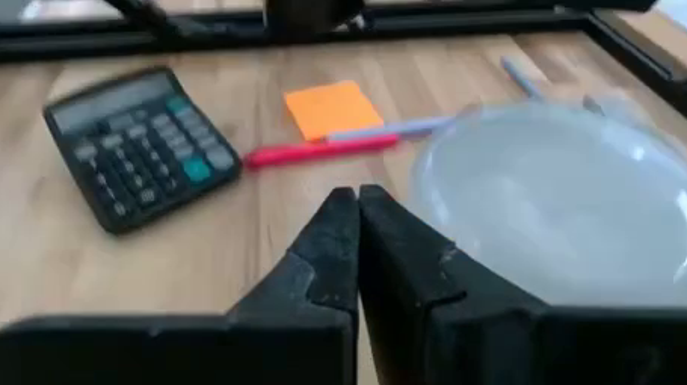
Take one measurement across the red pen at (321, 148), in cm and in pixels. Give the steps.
Physical size ~ 13.3 cm
Endpoints: (243, 160), (399, 138)
Apparent size = sqrt((399 - 243)**2 + (160 - 138)**2) = 158 px
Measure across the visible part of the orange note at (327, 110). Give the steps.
Physical size ~ 7.4 cm
Endpoints: (295, 118), (369, 101)
Apparent size = sqrt((369 - 295)**2 + (118 - 101)**2) = 76 px
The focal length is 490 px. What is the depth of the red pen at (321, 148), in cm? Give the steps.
Distance from the camera = focal length * physical size / apparent size = 490 * 13.3 / 158 = 41.2 cm
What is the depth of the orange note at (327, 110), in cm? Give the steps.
Distance from the camera = focal length * physical size / apparent size = 490 * 7.4 / 76 = 47.7 cm
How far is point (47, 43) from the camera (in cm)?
53.9
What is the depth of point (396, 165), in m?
0.405
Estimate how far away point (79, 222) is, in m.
0.357
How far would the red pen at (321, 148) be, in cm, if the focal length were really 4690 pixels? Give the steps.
Distance from the camera = focal length * physical size / apparent size = 4690 * 13.3 / 158 = 394.8 cm
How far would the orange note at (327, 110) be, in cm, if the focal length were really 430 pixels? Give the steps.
Distance from the camera = focal length * physical size / apparent size = 430 * 7.4 / 76 = 41.9 cm
